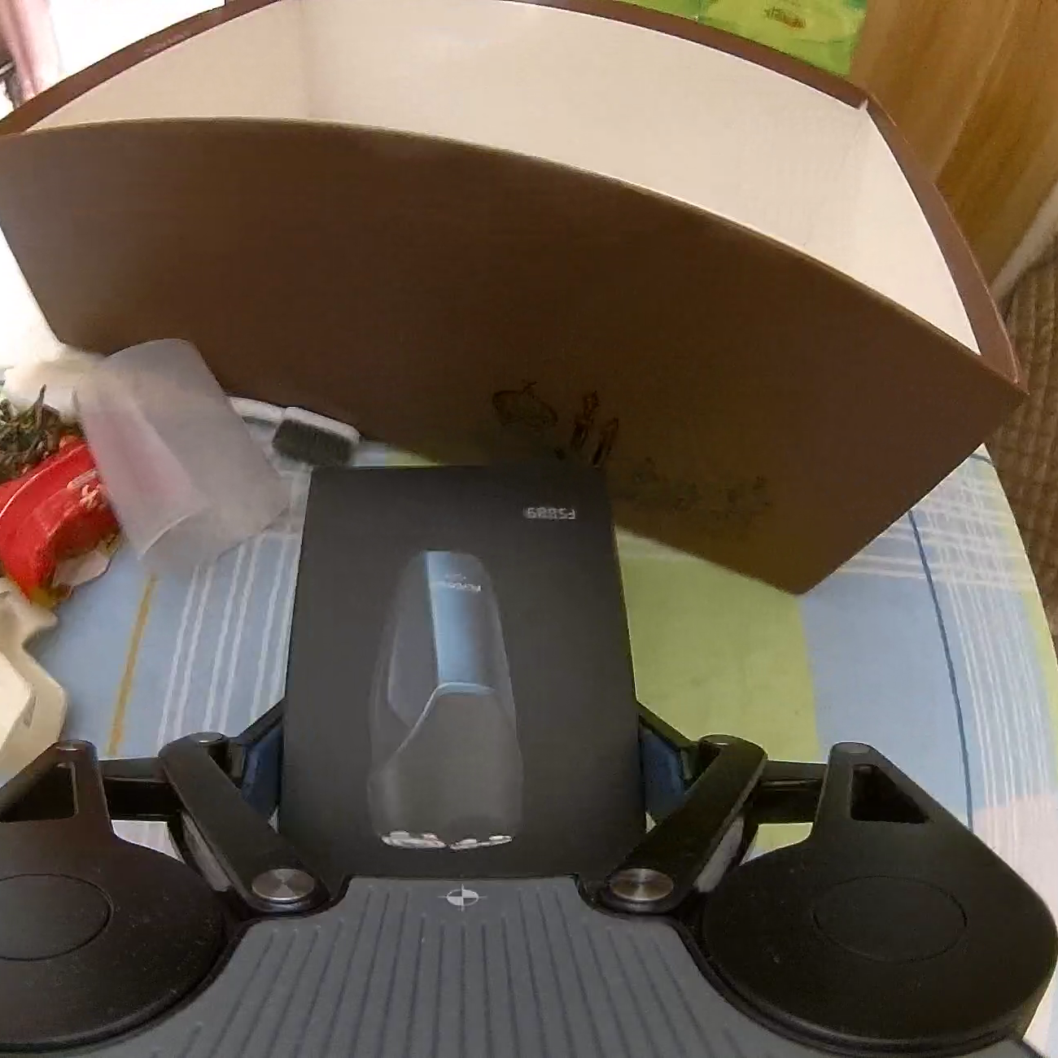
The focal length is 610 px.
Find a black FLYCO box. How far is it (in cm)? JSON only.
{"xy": [461, 729], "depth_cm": 11.3}
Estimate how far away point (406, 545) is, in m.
0.13
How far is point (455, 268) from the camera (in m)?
0.13
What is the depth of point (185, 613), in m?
0.18
